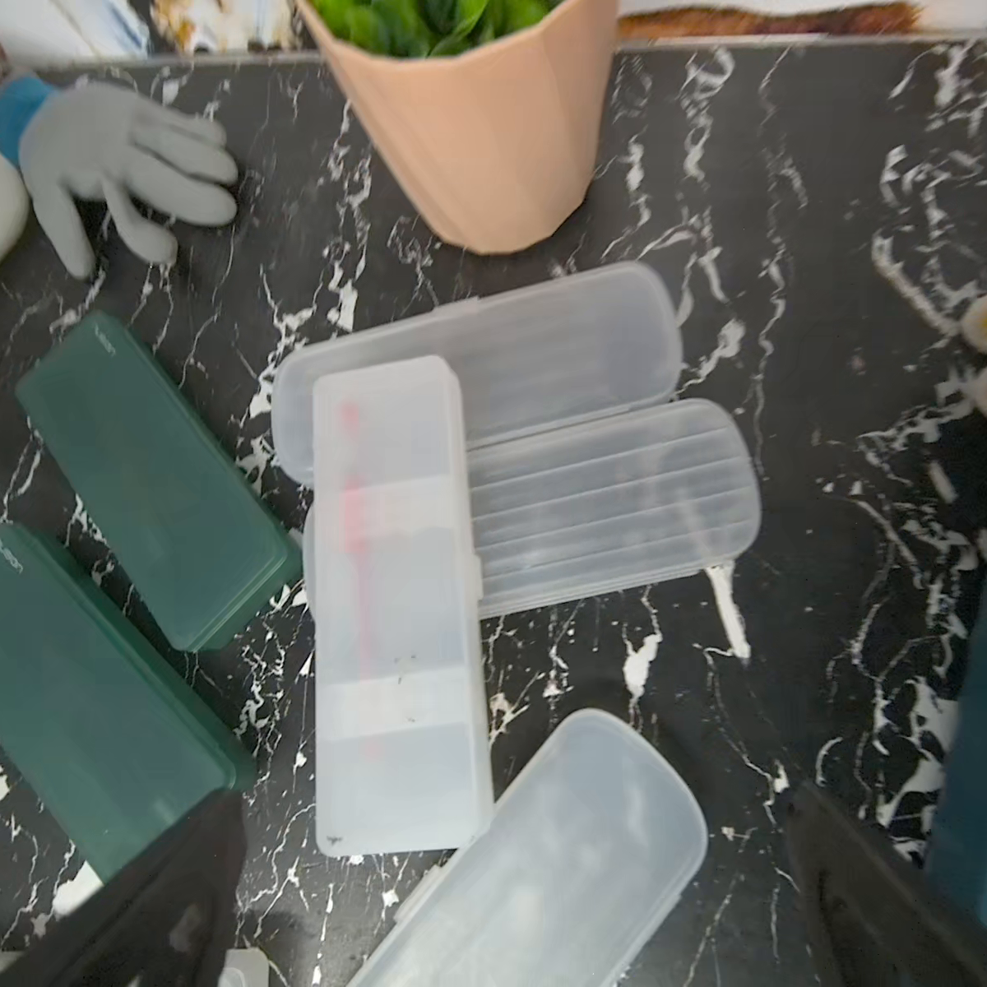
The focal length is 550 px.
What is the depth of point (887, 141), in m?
0.305
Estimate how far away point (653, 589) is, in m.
0.264
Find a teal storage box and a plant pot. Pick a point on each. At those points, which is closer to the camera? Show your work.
Teal storage box: at (206, 553), depth ≈ 27.2 cm
Plant pot: at (479, 125), depth ≈ 23.0 cm
Depths: 23.0 < 27.2
Closer: plant pot
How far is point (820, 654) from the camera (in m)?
0.246
